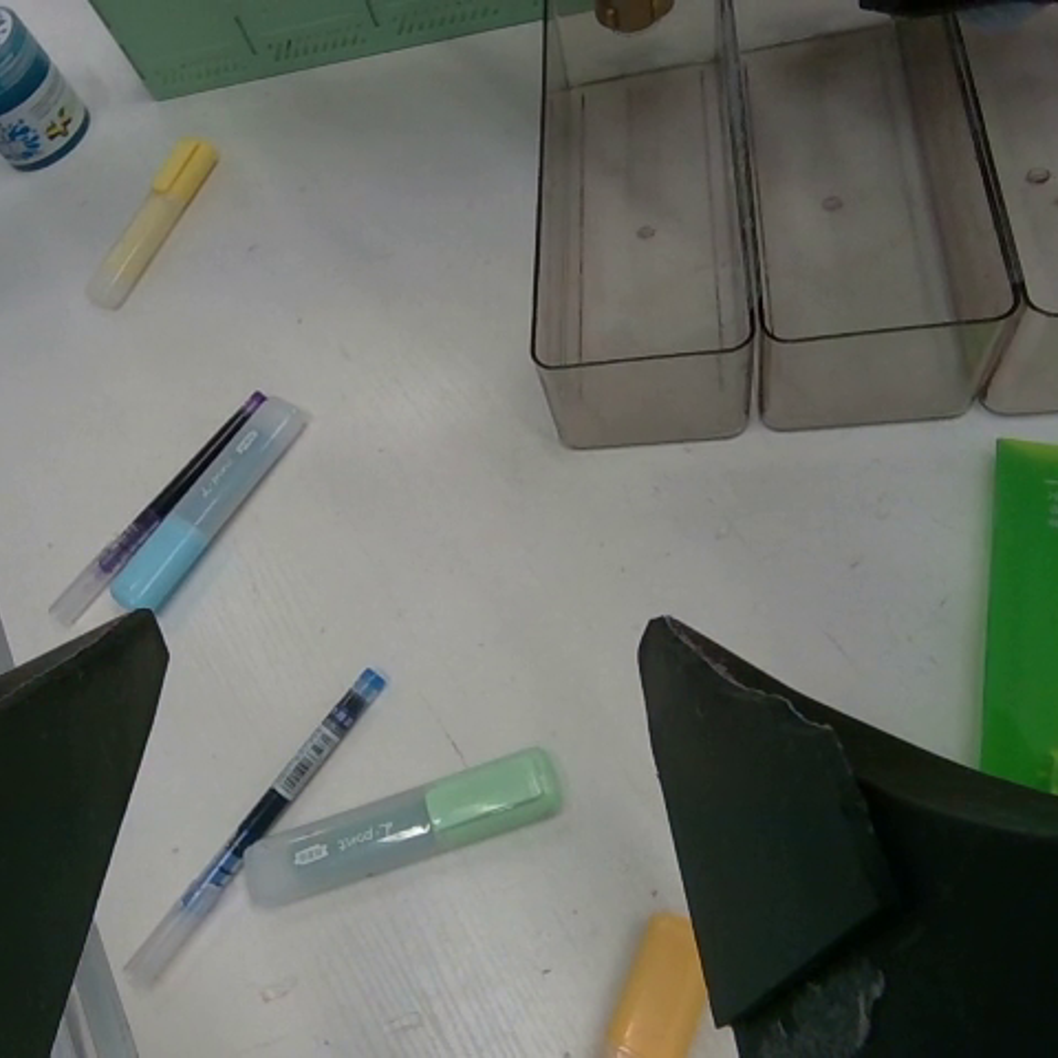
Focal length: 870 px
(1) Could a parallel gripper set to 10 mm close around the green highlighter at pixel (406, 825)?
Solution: no
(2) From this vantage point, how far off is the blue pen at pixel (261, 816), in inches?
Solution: Looking through the camera, the blue pen at pixel (261, 816) is about 12.9 in away.
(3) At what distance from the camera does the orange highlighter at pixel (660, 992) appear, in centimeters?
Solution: Measured from the camera, the orange highlighter at pixel (660, 992) is 25.6 cm away.
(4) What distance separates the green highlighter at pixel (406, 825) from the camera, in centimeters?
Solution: Relative to the camera, the green highlighter at pixel (406, 825) sits at a depth of 30.2 cm.
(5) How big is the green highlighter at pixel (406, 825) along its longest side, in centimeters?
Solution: The true length of the green highlighter at pixel (406, 825), not its pixel size, is 12.0 cm.
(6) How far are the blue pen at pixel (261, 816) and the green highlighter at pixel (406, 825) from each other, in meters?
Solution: The 3D distance between the blue pen at pixel (261, 816) and the green highlighter at pixel (406, 825) comes to 0.062 m.
